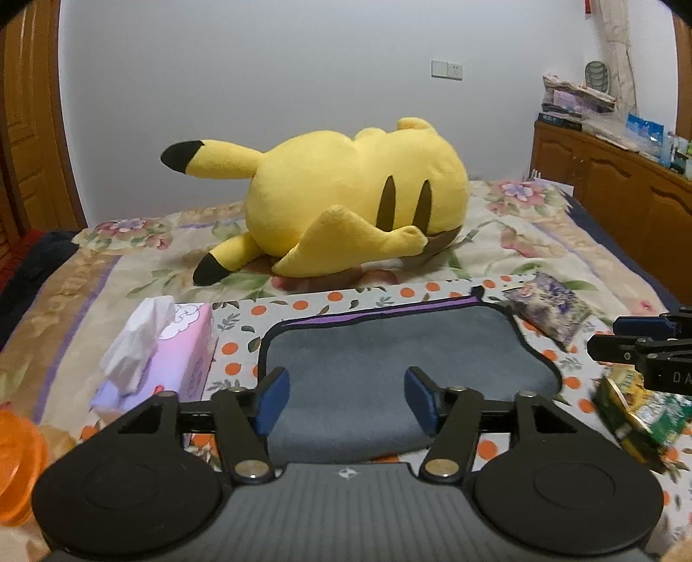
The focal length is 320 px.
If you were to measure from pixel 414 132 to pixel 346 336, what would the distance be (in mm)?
384

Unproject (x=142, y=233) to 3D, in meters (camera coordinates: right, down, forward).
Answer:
(-0.508, -0.163, 0.659)

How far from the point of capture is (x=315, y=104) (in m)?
1.296

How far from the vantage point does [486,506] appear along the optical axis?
4.5 centimetres

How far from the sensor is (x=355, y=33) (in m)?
1.106

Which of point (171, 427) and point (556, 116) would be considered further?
point (556, 116)

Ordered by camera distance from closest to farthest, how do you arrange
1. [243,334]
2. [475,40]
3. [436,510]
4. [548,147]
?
1. [436,510]
2. [243,334]
3. [475,40]
4. [548,147]

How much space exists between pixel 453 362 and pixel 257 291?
0.313 m

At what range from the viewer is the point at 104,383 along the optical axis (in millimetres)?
230

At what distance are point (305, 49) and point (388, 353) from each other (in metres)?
1.449

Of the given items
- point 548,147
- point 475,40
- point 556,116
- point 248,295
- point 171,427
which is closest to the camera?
point 171,427

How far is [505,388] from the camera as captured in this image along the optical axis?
0.281 m

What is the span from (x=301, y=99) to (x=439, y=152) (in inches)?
43.49

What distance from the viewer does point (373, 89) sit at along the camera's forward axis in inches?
50.61

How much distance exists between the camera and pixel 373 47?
1156 millimetres

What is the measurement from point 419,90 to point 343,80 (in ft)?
1.238

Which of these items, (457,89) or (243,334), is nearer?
(243,334)

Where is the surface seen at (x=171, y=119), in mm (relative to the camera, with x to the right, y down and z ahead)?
(-851, -860, 1184)

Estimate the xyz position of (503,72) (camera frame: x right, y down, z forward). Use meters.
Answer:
(0.825, -1.219, 1.255)

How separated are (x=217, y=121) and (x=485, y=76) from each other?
1374mm

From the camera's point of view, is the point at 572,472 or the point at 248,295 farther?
the point at 248,295

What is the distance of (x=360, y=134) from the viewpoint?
1.709 feet

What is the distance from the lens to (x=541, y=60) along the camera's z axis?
3.921 feet
